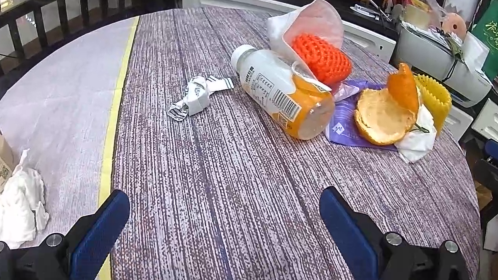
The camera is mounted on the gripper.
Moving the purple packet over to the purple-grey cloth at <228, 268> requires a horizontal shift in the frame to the left.
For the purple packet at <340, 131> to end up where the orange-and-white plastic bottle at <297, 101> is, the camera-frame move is 6 cm left, 3 cm up and 4 cm back.
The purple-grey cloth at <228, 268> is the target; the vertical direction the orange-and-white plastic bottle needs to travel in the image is down.
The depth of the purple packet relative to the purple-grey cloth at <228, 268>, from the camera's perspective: farther.
